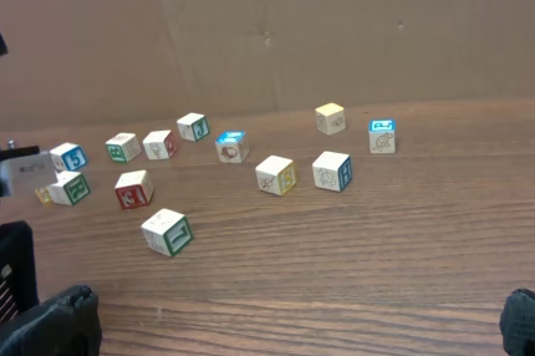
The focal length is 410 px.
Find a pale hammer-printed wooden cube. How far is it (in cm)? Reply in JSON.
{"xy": [166, 229], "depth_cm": 36.4}
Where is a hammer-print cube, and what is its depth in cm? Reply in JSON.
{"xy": [134, 186], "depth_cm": 44.5}
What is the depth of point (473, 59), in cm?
56.4
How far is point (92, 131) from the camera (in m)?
0.69
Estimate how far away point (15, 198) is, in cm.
51.6
